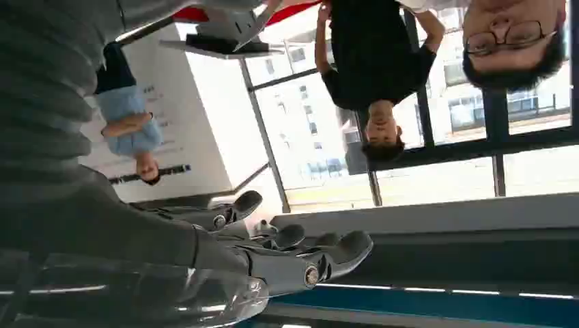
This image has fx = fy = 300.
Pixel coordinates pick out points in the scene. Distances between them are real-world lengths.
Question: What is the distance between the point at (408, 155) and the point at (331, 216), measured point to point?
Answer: Approximately 118 cm

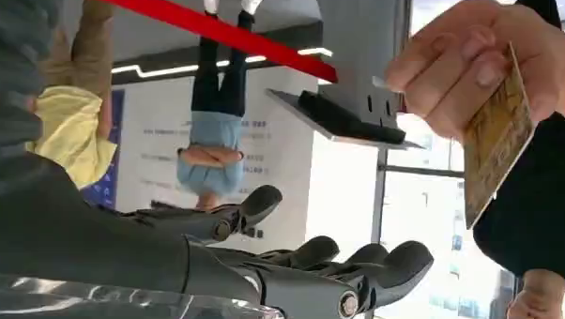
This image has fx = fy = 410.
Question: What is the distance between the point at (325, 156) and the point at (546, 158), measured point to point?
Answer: Approximately 224 cm

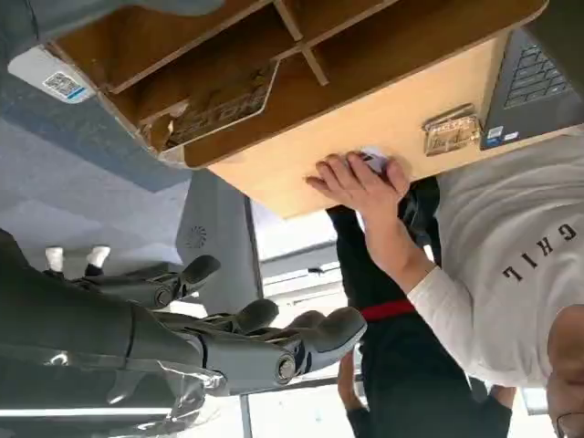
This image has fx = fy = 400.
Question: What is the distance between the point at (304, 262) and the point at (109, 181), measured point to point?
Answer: Approximately 215 cm

